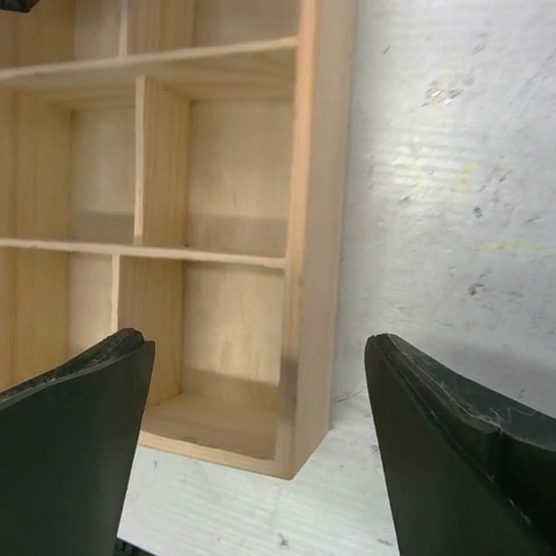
Input: Ignoring left-right and up-down, how far ahead of the fingers along the approach axis is the wooden tray @ x=166, y=103?
(1) 0.409m
(2) 0.224m
(3) 0.123m
Output: (3) 0.123m
Input: How far left or right should I steer the arm to line up with the wooden tray @ x=166, y=103?
(1) left: 0.042m
(2) right: 0.042m
Output: (1) left: 0.042m
